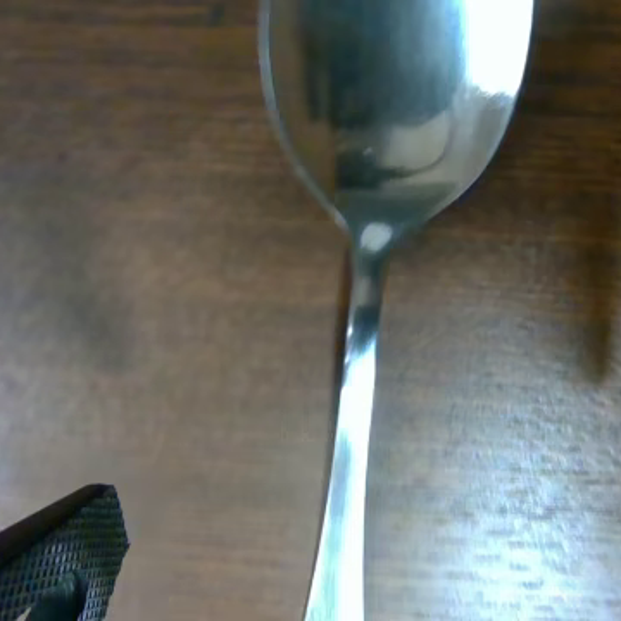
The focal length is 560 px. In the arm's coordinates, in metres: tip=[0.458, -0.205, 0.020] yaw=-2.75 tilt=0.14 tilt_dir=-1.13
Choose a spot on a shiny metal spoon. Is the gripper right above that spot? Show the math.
Shiny metal spoon: at (392, 71)
Where the gripper would land: (385, 436)
Gap right in the image ≈ 0.001 m
Gap up in the image ≈ 0.072 m
Image right, in the arm's axes = (cos(yaw), sin(yaw)) = (cos(-2.75), sin(-2.75)) = (-0.924, -0.382)
Image up, in the arm's axes = (-sin(yaw), cos(yaw)) = (0.382, -0.924)
Move = gap right · image right + gap up · image up = 0.001 · (-0.924, -0.382) + 0.072 · (0.382, -0.924) = (0.027, -0.067) m
Target = tip + move = (0.458, -0.205) + (0.027, -0.067) = (0.485, -0.272) m
Length of the move = √(0.027² + (-0.067)²) = 0.072 m
Lined up (within 0.02 m)? 0.072 ≥ 0.02, so no
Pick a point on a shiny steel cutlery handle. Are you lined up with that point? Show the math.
Shiny steel cutlery handle: at (342, 594)
Where the gripper would land: (385, 436)
Gap right in the image ≈ -0.010 m
Gap up in the image ≈ -0.043 m
Image right, in the arm's axes = (cos(yaw), sin(yaw)) = (cos(-2.75), sin(-2.75)) = (-0.924, -0.382)
Image up, in the arm's axes = (-sin(yaw), cos(yaw)) = (0.382, -0.924)
Move = gap right · image right + gap up · image up = -0.010 · (-0.924, -0.382) + (-0.043) · (0.382, -0.924) = (-0.007, 0.044) m
Target = tip + move = (0.458, -0.205) + (-0.007, 0.044) = (0.451, -0.161) m
Length of the move = √((-0.007)² + 0.044²) = 0.045 m
Lined up (within 0.02 m)? 0.045 ≥ 0.02, so no
